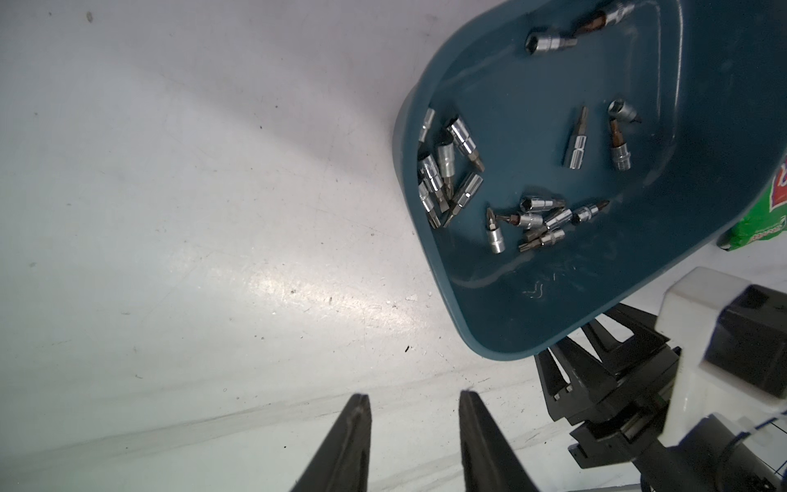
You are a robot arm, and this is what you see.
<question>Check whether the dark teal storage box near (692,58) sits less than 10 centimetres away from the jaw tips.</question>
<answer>No.</answer>
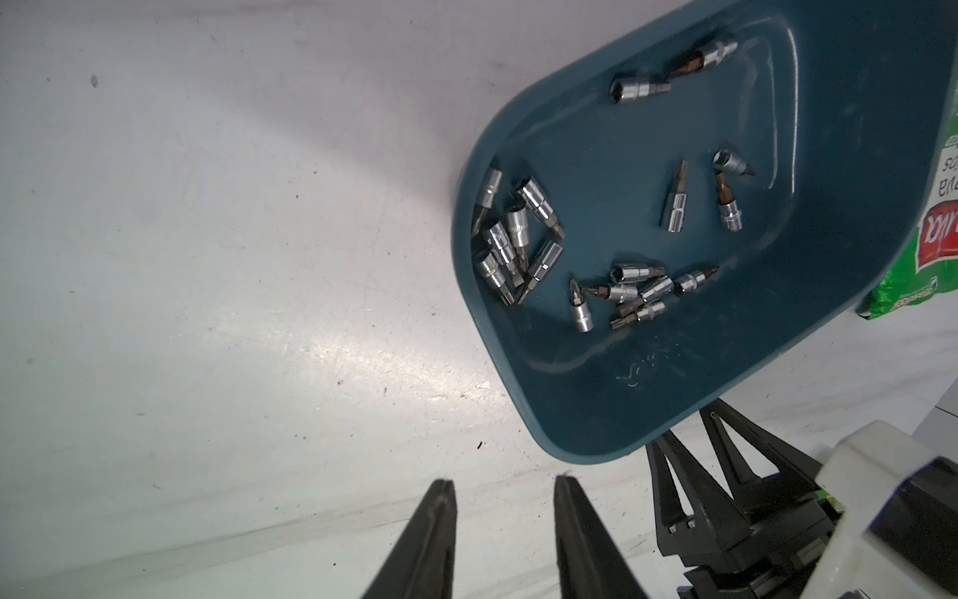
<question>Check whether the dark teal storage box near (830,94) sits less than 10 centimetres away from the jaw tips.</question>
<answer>No.</answer>
